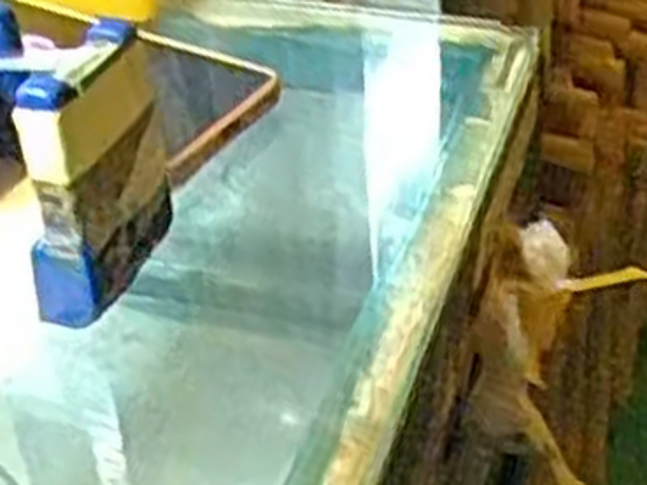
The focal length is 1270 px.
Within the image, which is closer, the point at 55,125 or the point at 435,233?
the point at 55,125

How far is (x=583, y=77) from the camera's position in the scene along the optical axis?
1072mm

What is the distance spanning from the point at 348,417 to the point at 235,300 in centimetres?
31.2

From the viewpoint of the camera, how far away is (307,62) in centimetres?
55.2

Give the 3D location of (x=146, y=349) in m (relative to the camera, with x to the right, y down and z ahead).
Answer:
(-0.085, 0.052, 0.621)

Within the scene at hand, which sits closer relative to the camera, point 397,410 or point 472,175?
point 397,410

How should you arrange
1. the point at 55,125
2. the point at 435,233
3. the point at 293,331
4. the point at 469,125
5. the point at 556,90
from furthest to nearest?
the point at 556,90, the point at 293,331, the point at 469,125, the point at 435,233, the point at 55,125

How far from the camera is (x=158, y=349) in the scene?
0.62 meters

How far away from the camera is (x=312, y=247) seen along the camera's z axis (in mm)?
644

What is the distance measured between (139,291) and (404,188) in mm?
148

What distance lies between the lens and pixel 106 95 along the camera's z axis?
0.34m

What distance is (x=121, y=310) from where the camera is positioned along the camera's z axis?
0.64 m

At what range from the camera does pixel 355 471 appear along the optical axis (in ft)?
1.08

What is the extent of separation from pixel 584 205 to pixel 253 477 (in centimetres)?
56.5

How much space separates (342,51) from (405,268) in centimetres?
17.7

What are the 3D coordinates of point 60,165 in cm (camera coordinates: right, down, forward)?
(-6.9, -2.0, 33.7)

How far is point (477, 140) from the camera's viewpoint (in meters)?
0.46

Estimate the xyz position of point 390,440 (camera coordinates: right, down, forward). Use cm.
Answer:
(1.8, 5.3, 34.0)

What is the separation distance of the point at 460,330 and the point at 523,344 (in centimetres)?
2.1

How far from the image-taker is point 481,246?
424 mm

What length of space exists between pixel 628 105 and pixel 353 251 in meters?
0.58

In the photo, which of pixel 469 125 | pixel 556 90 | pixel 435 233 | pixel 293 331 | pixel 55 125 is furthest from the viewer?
pixel 556 90
